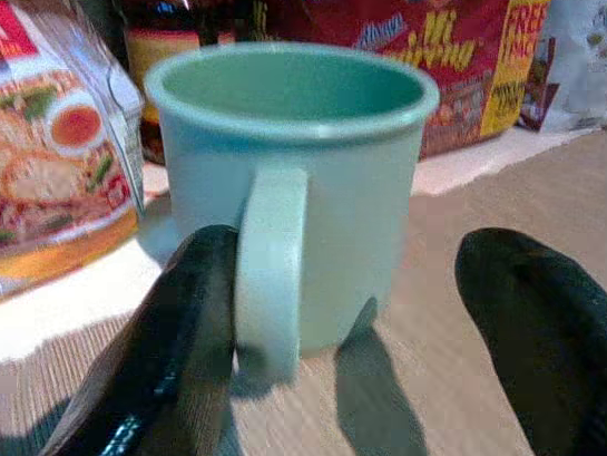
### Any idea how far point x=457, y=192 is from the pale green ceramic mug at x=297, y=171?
about 16.0 cm

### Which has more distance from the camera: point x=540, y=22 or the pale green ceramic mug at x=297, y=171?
point x=540, y=22

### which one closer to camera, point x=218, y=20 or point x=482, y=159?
point x=218, y=20

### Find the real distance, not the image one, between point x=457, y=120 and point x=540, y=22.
about 8.1 cm

